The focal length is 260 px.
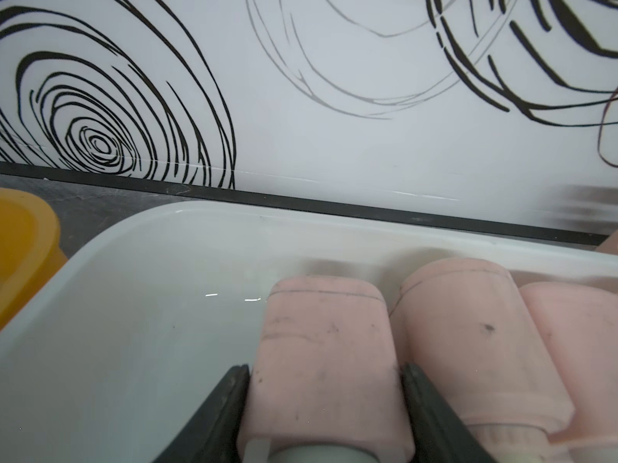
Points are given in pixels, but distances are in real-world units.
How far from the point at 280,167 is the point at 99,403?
225 millimetres

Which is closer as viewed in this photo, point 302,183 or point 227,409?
point 227,409

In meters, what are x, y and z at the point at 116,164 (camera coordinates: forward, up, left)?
(0.310, 0.072, 0.220)

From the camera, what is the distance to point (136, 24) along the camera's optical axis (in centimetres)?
22.3

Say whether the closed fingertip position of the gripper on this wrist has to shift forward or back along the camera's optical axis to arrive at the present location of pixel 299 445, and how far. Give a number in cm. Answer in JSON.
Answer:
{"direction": "back", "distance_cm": 2.3}

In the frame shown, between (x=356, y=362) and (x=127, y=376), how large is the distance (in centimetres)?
13.5

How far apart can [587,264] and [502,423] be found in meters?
0.128

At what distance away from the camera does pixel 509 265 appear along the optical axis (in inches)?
5.99

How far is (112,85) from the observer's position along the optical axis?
0.257 metres

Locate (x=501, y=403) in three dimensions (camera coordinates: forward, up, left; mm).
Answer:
(81, -52, -63)

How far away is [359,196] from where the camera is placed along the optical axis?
299 millimetres

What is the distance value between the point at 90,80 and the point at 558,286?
15.34 inches

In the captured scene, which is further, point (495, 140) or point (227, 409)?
point (495, 140)

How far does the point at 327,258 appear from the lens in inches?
6.52

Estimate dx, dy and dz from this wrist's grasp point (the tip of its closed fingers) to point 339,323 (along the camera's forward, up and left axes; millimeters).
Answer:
(4, 17, -6)

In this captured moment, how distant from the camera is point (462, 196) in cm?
28.4

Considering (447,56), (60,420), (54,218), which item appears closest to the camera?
(60,420)

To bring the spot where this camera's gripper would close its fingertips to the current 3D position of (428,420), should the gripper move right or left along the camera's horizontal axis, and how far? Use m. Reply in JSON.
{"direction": "right", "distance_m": 0.026}

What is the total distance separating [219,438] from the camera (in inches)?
2.70

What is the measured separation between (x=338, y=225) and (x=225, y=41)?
184 millimetres

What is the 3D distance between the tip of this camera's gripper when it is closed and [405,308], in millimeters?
51

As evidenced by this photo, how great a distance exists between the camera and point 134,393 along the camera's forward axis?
0.484 feet

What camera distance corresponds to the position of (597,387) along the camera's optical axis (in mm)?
92

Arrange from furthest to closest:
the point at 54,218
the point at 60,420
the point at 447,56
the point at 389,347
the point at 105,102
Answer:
the point at 105,102 > the point at 447,56 > the point at 54,218 > the point at 60,420 > the point at 389,347

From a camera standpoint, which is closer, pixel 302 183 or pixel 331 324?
pixel 331 324

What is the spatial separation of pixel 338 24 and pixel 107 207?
0.255m

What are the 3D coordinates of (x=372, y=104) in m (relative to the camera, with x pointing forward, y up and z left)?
(0.239, 0.111, -0.060)
